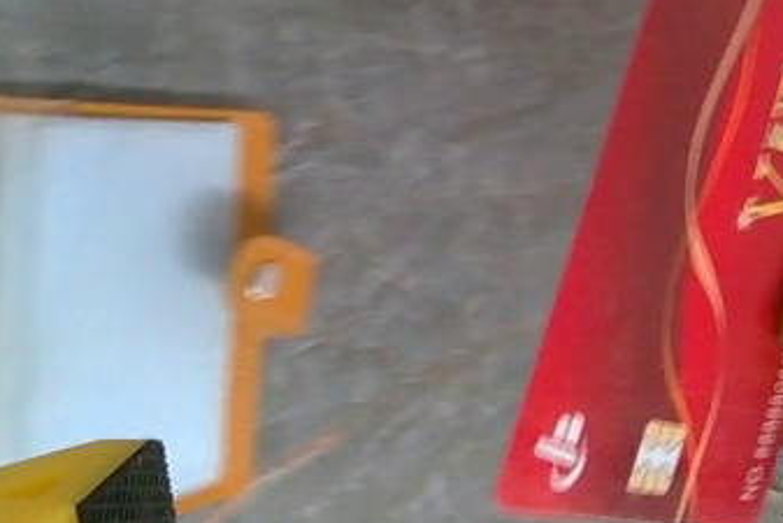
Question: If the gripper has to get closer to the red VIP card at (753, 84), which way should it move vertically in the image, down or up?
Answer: Up

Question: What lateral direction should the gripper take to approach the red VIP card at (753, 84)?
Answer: Right

